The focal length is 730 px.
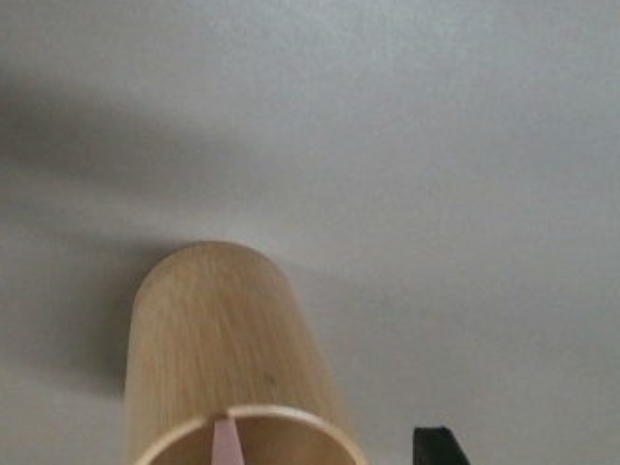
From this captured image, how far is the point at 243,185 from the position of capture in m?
0.316

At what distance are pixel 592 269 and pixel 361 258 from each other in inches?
4.66

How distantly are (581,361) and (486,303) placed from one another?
6.7 cm

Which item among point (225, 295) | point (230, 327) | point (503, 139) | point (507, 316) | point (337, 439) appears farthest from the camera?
point (507, 316)

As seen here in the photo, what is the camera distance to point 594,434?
16.12 inches

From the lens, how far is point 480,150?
1.089 feet

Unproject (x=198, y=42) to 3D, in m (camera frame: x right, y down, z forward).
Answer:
(-0.046, -0.078, 0.289)

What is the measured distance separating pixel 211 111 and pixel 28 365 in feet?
0.479

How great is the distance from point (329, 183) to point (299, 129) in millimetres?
29

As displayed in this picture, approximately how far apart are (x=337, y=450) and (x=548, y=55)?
0.632ft

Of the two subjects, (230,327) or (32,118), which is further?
(32,118)

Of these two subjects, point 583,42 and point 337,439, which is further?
point 583,42

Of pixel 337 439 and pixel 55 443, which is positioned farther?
pixel 55 443

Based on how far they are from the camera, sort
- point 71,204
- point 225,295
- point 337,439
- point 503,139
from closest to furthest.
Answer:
1. point 337,439
2. point 225,295
3. point 71,204
4. point 503,139

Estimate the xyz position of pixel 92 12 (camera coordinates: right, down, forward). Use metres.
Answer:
(-0.087, -0.088, 0.276)

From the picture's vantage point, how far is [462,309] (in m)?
0.363

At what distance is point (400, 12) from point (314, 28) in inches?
1.46

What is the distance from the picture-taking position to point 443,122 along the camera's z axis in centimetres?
32.3

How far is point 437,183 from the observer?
0.334m

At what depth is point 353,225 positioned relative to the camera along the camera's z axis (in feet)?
1.096

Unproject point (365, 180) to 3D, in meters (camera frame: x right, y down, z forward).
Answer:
(0.024, -0.024, 0.327)

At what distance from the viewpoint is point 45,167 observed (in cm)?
29.6

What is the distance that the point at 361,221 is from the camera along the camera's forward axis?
334 millimetres
